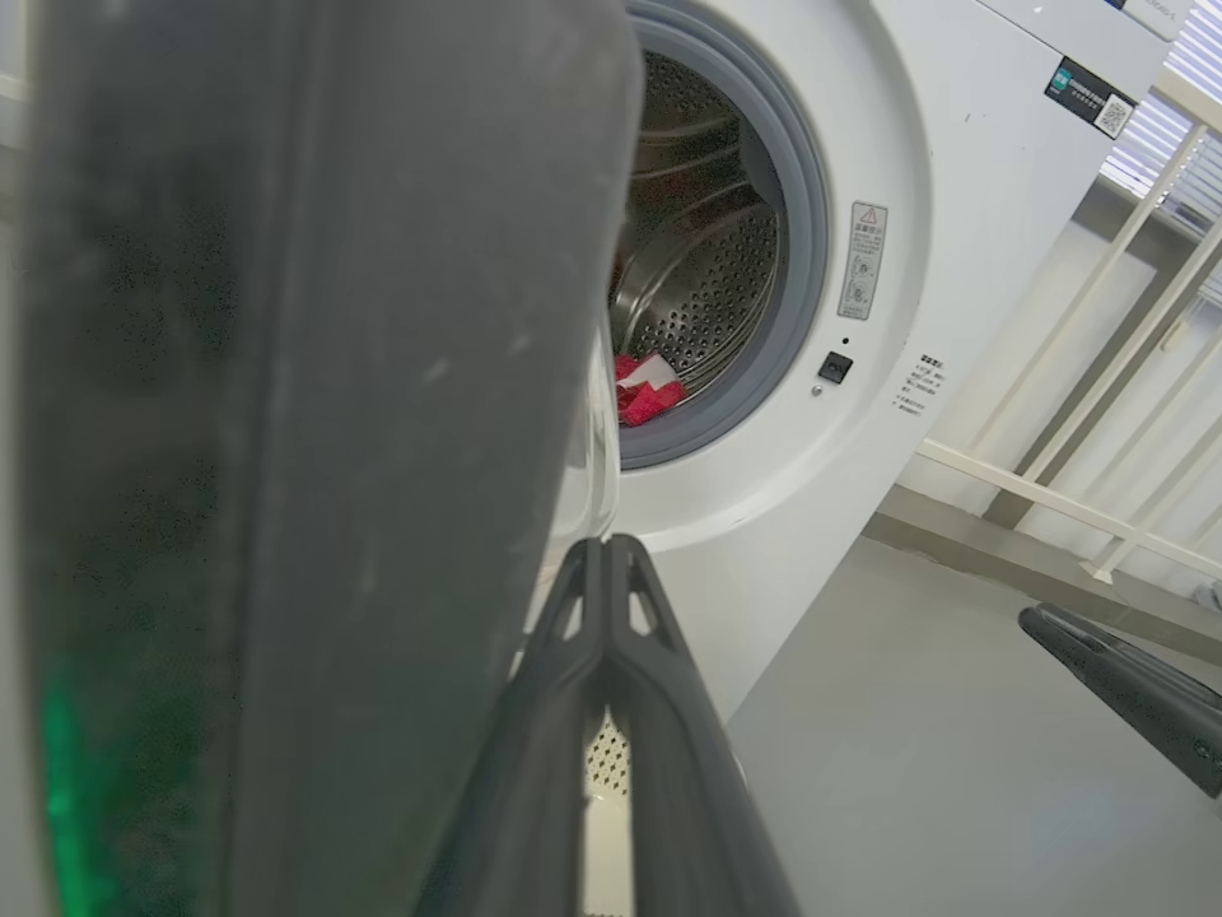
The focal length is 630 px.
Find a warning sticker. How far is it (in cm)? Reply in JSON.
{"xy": [864, 252], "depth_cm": 43.3}
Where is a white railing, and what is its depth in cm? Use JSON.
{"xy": [1137, 533], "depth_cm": 130.7}
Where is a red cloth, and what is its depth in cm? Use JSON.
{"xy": [644, 403], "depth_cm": 53.5}
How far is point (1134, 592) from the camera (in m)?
1.329
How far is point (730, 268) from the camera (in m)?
0.736
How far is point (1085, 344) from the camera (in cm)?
116.6
